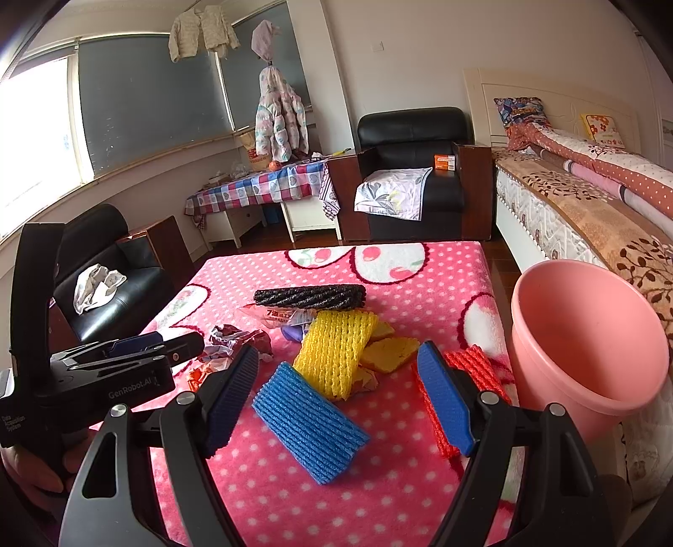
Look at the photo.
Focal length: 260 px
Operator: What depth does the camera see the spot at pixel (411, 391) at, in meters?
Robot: 0.201 m.
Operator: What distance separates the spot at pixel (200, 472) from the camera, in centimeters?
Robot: 4.3 cm.
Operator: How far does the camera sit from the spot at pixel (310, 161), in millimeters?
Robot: 1590 mm.
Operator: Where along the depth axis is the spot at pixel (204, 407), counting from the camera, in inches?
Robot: 2.7 in.
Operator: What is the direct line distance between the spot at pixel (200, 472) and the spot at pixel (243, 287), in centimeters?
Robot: 38.8 cm.
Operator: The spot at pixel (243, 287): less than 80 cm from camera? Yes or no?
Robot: Yes.
